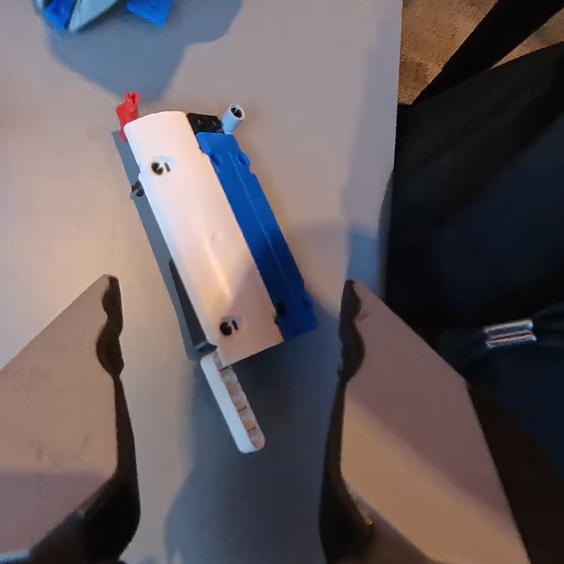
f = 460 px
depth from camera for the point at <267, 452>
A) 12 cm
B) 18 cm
B)
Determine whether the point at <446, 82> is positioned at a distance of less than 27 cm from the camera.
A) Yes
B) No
B)
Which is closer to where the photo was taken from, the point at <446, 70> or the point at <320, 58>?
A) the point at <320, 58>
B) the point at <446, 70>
A)
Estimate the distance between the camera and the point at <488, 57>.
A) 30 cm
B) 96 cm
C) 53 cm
C)
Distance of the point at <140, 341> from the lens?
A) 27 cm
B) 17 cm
B)
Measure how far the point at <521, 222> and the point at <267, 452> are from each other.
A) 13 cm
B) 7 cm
A)
